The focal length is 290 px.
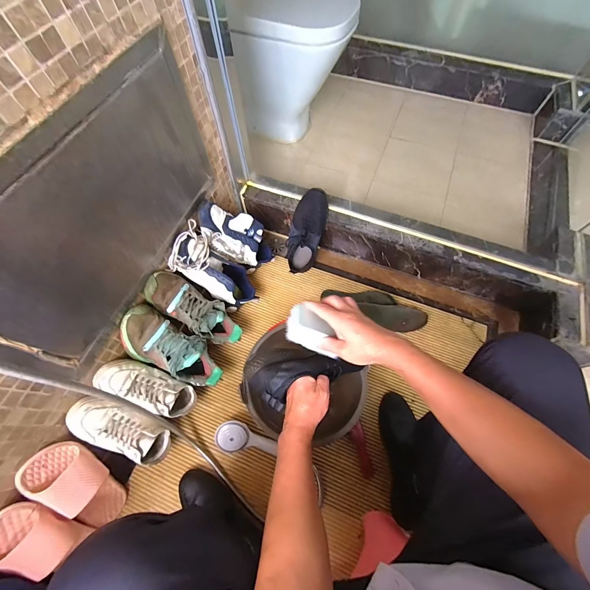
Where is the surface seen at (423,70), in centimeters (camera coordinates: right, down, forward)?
(61.6, -107.7, 137.1)

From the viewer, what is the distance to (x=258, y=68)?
97.3 centimetres

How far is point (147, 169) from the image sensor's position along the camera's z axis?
564 millimetres

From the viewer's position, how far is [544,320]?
2.626ft

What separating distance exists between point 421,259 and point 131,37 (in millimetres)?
834

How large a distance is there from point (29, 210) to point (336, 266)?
80.0 cm

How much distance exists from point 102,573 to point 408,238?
88.6 cm

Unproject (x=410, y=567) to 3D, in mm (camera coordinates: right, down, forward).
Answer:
(141, 332, 348)

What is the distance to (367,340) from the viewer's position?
0.425m

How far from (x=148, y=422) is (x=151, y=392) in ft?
0.246

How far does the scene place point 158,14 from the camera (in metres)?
0.504

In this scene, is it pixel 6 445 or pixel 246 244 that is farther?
pixel 246 244

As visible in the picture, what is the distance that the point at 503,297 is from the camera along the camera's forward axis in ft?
2.855

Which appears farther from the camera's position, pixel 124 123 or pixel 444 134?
pixel 444 134

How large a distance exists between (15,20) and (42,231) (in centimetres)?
24.9

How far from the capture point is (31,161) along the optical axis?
0.385 m

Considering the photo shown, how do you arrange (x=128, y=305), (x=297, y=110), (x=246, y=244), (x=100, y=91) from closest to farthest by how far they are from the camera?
(x=100, y=91) → (x=128, y=305) → (x=246, y=244) → (x=297, y=110)

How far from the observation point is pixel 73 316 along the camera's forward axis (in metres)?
0.516

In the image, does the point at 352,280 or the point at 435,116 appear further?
the point at 435,116

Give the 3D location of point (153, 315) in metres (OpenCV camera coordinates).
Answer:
(-0.335, 0.049, 0.675)

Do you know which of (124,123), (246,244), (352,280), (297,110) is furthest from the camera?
(297,110)

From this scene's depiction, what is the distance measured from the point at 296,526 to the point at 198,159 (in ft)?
2.462

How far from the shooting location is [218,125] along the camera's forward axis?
746 millimetres
